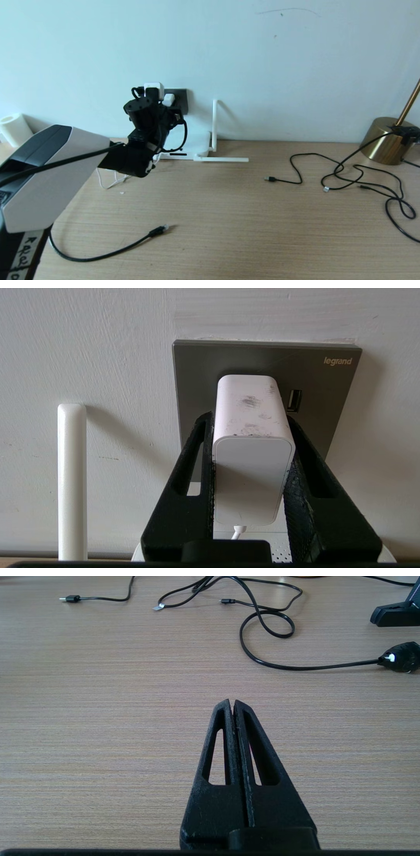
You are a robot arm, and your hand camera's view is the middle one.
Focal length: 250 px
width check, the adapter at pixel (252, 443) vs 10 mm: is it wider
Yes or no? Yes.
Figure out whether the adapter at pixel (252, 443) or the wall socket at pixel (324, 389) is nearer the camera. The adapter.
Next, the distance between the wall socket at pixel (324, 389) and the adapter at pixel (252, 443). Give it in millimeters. 59 mm.
